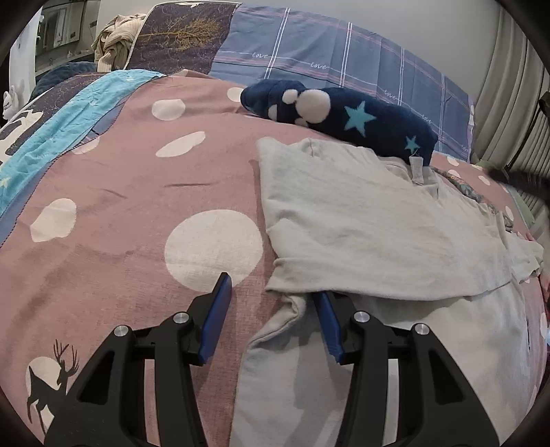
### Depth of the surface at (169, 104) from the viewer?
34.8 centimeters.

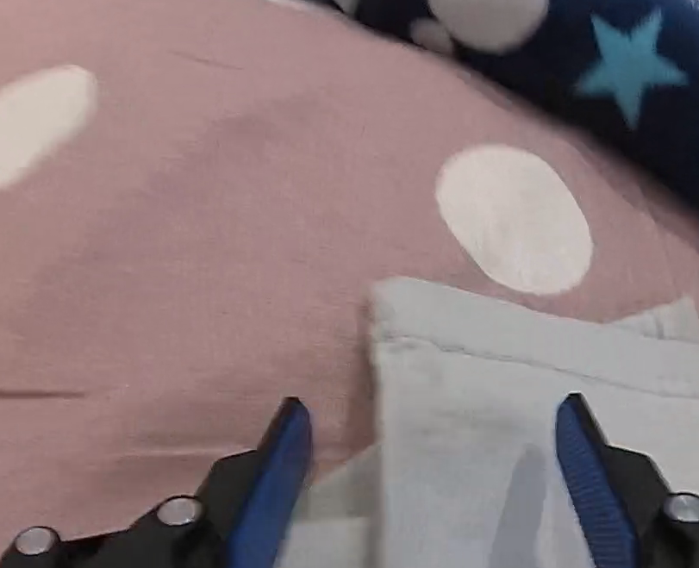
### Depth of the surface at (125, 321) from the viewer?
12.9 centimeters.

